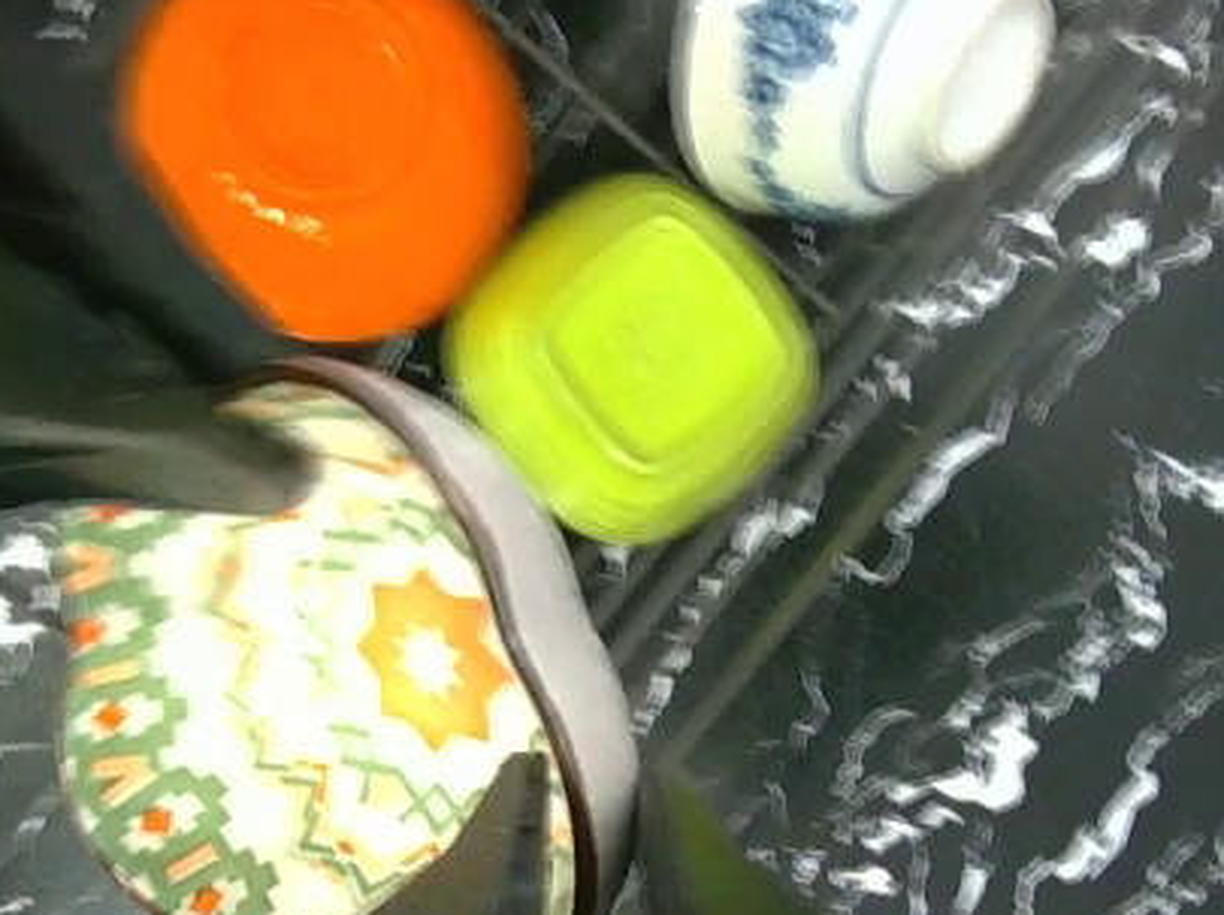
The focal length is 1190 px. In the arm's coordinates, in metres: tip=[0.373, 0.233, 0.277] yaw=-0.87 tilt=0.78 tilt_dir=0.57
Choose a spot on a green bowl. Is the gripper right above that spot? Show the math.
Green bowl: at (630, 354)
Spot straight below the gripper: (596, 785)
Offset right in the image: about 0.032 m
Offset up in the image: about 0.079 m
Image right, in the arm's axes = (cos(yaw), sin(yaw)) = (cos(-0.87), sin(-0.87)) = (0.645, -0.764)
Image up, in the arm's axes = (-sin(yaw), cos(yaw)) = (0.764, 0.645)
Move = offset right * image right + offset up * image up = 0.032 * (0.645, -0.764) + 0.079 * (0.764, 0.645) = (0.081, 0.027) m
New position = tip + move = (0.373, 0.233) + (0.081, 0.027) = (0.454, 0.260) m
Distance to move = sqrt(0.081^2 + 0.027^2) = 0.085 m
Lined up (within 0.02 m)? 0.085 >= 0.02, so no
